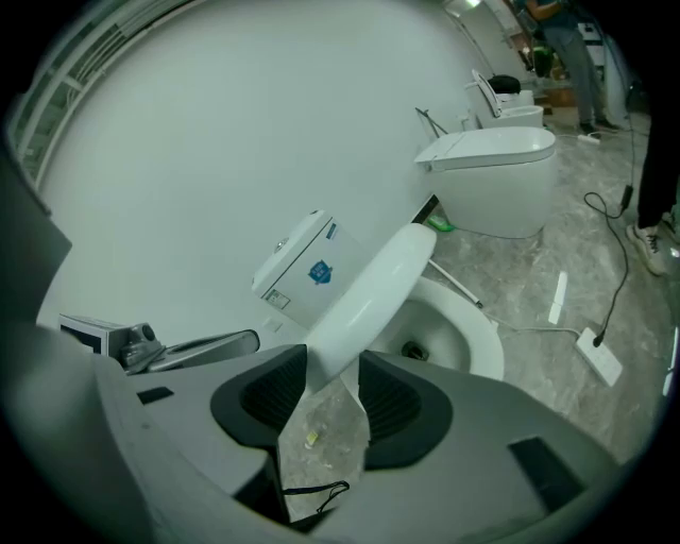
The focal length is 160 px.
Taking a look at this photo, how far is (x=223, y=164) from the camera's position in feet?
1.905

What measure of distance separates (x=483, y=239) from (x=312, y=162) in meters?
1.030

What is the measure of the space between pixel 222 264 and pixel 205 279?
131 mm

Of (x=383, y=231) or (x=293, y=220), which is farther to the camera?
(x=383, y=231)

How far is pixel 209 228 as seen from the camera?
0.643m

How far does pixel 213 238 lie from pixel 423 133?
5.152ft

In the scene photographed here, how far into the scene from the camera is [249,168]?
635 millimetres

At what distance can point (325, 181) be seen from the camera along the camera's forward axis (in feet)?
2.606

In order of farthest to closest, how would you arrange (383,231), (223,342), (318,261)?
(383,231) > (318,261) > (223,342)

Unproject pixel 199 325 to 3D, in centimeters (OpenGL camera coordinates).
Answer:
(-79.3, -31.4, -73.1)

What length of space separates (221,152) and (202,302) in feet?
2.520

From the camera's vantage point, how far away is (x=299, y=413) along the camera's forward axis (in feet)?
2.493

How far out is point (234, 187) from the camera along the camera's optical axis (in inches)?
25.01

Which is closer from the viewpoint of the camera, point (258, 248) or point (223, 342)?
point (223, 342)

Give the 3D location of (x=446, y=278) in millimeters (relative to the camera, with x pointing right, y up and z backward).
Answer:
(576, -41, -750)

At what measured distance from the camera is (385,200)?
0.963m

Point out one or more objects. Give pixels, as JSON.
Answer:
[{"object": "toilet lid", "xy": [375, 279]}, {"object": "bowl", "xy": [472, 334]}]

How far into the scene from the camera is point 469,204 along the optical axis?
2.171 ft
